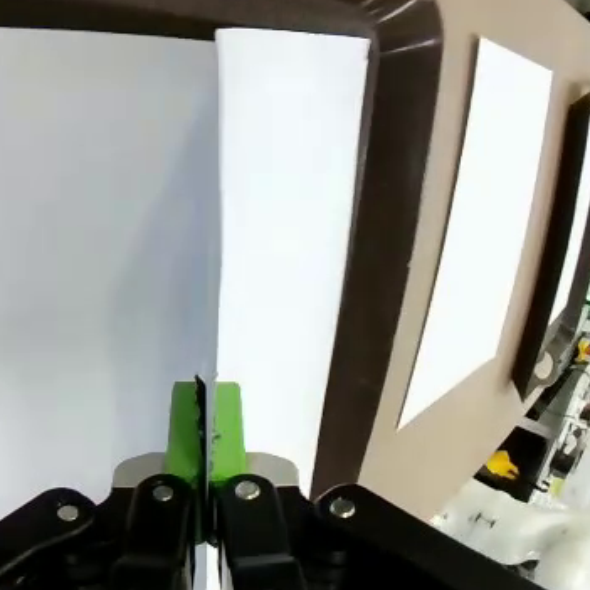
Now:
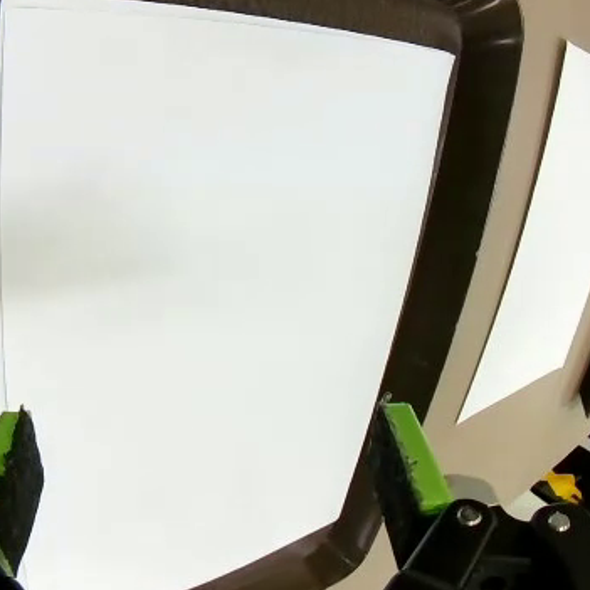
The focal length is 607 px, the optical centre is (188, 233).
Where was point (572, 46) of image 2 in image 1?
[485, 41]
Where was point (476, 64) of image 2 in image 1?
[395, 69]
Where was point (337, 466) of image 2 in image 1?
hidden
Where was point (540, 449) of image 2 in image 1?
[480, 437]
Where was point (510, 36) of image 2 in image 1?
[430, 37]
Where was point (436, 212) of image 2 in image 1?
[362, 225]
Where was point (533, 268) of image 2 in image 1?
[459, 266]
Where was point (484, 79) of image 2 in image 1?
[405, 84]
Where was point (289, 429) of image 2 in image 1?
hidden
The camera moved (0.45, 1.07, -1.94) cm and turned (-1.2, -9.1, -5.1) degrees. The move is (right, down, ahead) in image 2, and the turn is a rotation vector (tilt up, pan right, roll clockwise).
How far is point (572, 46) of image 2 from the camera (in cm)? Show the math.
Same point in image 1: (485, 41)
Lens distortion: too large to triangulate
Depth ≈ 34.5 cm
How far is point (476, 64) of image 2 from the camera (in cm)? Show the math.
Same point in image 1: (395, 69)
Lens distortion: too large to triangulate
Depth ≈ 27.2 cm
